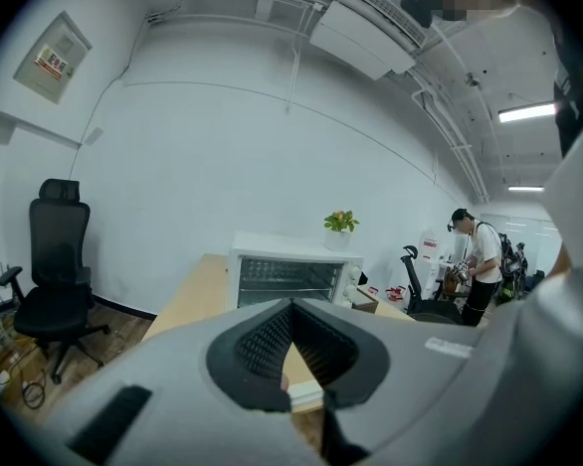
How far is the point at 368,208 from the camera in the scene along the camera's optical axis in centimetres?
145.8

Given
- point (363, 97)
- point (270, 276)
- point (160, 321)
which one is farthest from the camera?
point (363, 97)

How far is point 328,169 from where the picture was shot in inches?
49.70

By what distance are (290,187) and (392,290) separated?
60.96 inches

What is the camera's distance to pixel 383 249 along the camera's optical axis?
1.62 meters

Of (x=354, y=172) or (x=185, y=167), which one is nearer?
(x=185, y=167)

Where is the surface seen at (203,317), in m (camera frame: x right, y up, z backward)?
(-0.285, -0.280, -0.413)

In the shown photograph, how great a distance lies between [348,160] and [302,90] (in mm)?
808

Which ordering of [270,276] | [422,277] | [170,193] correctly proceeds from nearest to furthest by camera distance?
[270,276] < [170,193] < [422,277]

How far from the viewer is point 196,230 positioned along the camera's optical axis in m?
1.01

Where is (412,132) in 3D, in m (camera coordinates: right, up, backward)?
(1.776, 1.444, -1.586)

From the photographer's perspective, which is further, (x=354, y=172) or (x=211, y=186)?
(x=354, y=172)

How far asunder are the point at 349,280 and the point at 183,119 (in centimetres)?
151.8

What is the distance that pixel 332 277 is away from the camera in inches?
19.83

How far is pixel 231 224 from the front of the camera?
1086 mm

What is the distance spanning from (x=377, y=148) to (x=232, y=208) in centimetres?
162.9

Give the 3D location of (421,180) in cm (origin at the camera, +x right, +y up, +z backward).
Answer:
(190.6, 75.4, -173.7)

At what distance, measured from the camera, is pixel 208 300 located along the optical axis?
0.51 meters

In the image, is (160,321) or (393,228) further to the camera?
(393,228)

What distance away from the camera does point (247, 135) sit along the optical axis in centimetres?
101.7

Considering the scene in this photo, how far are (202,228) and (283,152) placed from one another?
868 mm

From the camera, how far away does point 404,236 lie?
1.73 m

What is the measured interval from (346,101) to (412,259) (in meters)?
2.31
